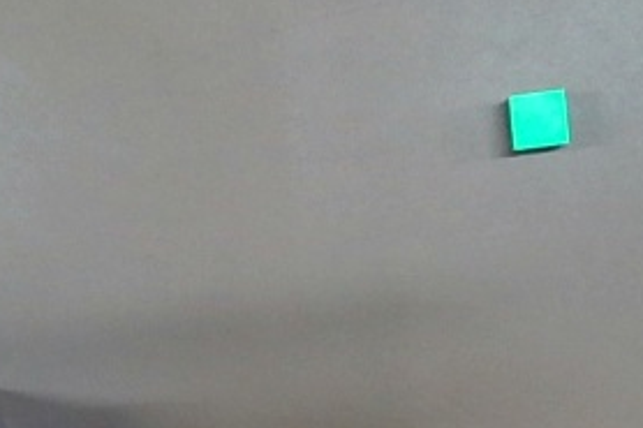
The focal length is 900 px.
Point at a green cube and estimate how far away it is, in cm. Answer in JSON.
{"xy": [535, 112], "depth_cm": 57.9}
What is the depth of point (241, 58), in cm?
61.5
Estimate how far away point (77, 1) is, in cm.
62.0
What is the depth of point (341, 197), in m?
0.625
